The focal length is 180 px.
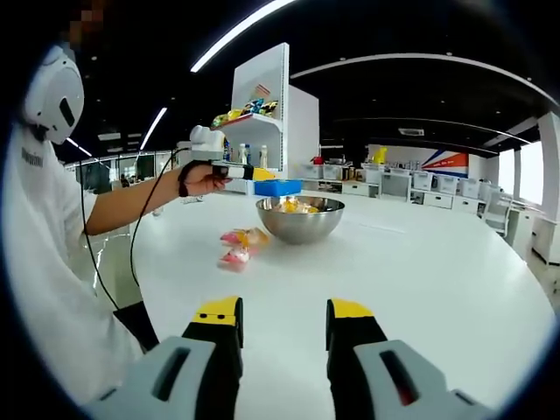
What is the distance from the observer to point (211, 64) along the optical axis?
2188 mm

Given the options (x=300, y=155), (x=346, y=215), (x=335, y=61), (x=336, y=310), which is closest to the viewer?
(x=336, y=310)

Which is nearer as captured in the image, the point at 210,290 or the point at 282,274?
the point at 210,290

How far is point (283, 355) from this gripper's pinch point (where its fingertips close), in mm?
86

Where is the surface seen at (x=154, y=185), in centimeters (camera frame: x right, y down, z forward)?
(-28.3, -5.3, 31.2)

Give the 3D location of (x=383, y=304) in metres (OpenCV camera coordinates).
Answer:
(0.127, 0.126, 0.200)

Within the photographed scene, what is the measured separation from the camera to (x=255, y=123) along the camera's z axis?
1197 millimetres

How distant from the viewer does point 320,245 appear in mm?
408

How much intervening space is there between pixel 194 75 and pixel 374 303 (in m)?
3.886

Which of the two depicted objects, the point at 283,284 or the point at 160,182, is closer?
the point at 283,284

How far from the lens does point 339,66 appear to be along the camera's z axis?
7.908 ft

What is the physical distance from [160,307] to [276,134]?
1333mm

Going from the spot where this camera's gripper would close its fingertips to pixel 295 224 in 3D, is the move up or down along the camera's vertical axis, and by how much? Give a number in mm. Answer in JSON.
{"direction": "up", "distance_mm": 31}

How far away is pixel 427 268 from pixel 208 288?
0.388 m

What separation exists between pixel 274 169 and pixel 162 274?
1139 millimetres

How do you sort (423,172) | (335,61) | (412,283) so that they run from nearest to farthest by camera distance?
(412,283)
(423,172)
(335,61)

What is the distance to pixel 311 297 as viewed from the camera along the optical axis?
23.1 cm

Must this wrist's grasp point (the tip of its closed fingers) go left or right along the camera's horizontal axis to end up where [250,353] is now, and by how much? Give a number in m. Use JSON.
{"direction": "left", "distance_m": 0.048}

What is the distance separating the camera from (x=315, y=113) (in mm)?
3498

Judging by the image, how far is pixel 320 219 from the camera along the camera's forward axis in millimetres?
332

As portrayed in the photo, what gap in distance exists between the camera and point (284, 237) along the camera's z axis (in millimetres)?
369

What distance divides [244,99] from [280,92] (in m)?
0.457

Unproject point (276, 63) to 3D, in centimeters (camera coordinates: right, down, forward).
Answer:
(-9.8, -124.9, 119.2)

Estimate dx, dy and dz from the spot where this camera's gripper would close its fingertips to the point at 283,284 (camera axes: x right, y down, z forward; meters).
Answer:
(-0.019, 0.056, 0.134)

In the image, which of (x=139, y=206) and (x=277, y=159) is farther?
(x=277, y=159)

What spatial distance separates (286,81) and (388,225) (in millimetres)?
1338

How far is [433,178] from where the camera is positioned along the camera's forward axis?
1783 millimetres
